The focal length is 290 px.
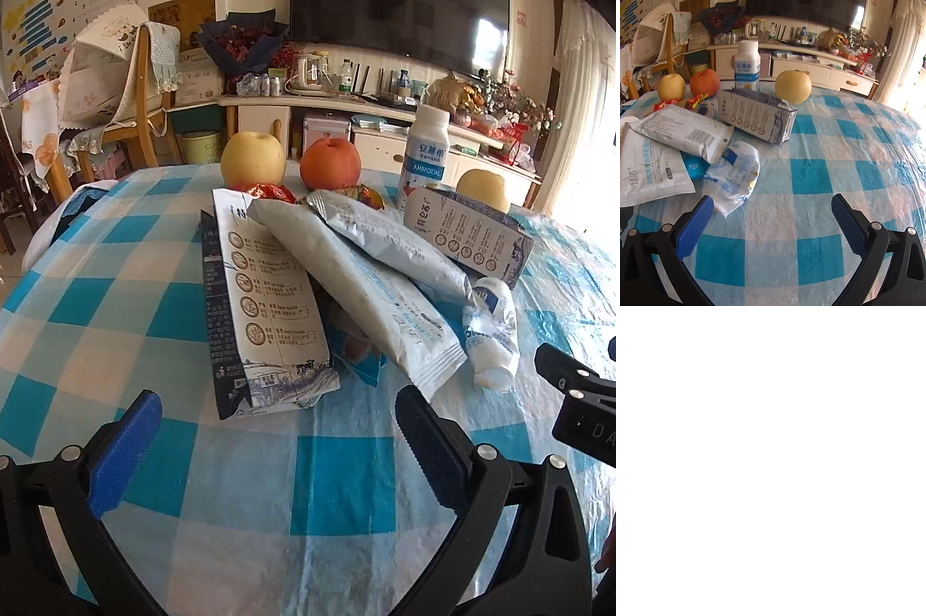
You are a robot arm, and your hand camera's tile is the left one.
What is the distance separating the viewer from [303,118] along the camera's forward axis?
1197 mm

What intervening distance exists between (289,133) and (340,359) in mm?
1388

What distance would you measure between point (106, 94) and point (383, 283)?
58.89 inches

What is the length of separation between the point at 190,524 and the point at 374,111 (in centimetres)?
147.7

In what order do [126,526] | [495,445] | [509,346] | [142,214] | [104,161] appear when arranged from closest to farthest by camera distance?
[126,526] → [495,445] → [509,346] → [142,214] → [104,161]

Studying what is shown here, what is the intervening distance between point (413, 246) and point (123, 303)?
0.221 m

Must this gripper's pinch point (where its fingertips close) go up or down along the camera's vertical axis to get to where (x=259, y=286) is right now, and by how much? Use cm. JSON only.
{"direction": "up", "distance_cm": 4.6}

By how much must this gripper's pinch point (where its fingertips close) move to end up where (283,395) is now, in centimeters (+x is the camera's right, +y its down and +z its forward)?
(0.3, 0.4, -0.2)

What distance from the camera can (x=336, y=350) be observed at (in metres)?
0.170

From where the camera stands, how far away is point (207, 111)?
114.9cm

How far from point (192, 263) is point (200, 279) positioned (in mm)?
25

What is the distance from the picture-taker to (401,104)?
1.101 m

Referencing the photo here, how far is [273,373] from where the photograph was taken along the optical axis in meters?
0.129

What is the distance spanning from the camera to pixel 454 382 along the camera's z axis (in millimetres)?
181

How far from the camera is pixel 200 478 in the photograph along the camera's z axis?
127 millimetres

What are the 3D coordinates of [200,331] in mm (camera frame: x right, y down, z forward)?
(-74, 16, 192)

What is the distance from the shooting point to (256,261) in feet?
0.502

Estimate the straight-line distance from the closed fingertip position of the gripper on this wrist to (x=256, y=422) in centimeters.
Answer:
4.1

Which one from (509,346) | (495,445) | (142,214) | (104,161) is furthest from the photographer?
(104,161)

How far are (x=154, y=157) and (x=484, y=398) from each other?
1463 mm

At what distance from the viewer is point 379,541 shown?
11.1 centimetres

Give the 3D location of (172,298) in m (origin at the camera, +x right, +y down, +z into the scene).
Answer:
(-0.106, -0.007, 0.211)

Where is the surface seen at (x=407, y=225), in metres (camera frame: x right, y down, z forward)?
(0.100, -0.081, 0.270)

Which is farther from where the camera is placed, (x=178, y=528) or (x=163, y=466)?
(x=163, y=466)

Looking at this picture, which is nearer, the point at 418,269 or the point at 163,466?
the point at 163,466

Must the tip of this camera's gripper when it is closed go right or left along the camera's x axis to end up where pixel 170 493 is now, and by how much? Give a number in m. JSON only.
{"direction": "left", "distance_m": 0.056}
